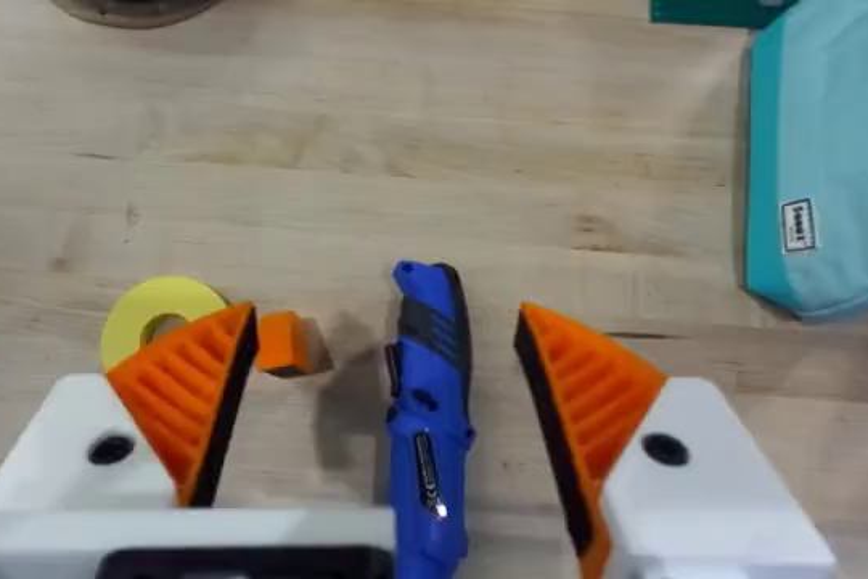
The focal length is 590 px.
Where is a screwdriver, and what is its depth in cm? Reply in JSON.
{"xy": [428, 420], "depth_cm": 35.4}
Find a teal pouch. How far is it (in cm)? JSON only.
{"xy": [815, 179], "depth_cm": 37.0}
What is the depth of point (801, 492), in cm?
38.3
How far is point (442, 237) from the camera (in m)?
0.421
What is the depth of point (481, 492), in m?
0.384
